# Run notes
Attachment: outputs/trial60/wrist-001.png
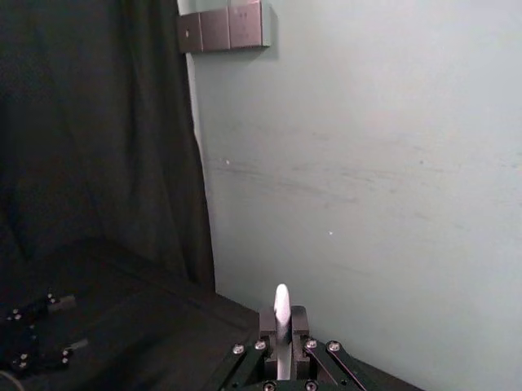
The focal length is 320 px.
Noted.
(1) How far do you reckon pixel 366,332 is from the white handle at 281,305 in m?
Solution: Around 0.814 meters
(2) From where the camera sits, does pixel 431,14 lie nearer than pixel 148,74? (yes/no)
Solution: Yes
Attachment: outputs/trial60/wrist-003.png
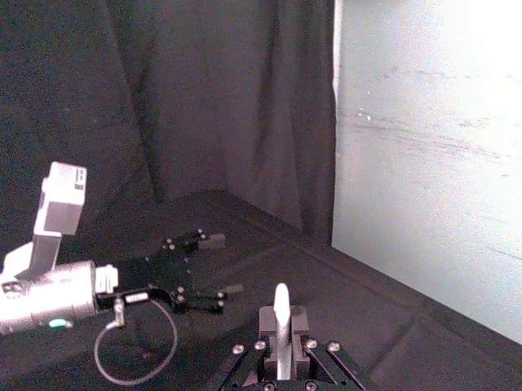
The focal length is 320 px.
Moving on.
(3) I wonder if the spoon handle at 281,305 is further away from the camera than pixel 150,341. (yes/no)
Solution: No
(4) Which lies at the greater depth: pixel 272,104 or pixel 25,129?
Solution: Pixel 272,104
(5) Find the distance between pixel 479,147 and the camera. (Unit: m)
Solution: Around 0.632 meters
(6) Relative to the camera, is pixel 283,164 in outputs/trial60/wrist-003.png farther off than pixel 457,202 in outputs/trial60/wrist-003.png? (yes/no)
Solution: Yes
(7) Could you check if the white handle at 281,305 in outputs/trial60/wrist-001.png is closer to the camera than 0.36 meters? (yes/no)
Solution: Yes
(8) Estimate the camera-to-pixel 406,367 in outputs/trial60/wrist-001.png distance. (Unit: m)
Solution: Around 0.820 meters
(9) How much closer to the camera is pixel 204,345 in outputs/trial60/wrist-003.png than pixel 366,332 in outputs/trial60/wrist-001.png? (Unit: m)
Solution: 0.440 meters
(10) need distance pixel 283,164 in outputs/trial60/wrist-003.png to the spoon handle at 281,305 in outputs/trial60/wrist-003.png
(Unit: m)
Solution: Around 0.785 meters
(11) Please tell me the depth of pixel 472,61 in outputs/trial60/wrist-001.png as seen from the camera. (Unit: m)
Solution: Around 0.546 meters
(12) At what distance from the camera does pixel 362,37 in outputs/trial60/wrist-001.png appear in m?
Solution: Around 0.630 meters
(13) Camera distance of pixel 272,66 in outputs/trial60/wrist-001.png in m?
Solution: Around 0.759 meters
